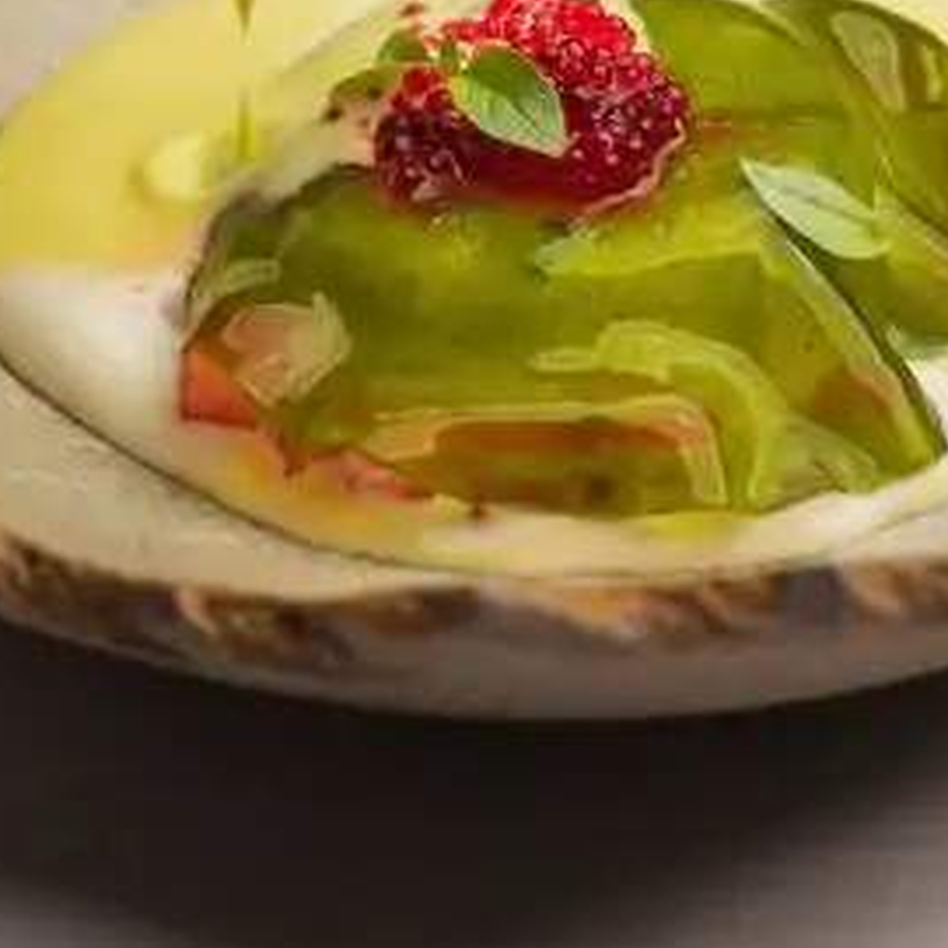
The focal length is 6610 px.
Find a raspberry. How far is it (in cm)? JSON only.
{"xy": [592, 113], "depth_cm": 62.1}
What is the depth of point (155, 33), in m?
0.679
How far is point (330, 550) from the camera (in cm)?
59.5
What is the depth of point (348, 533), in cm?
59.4
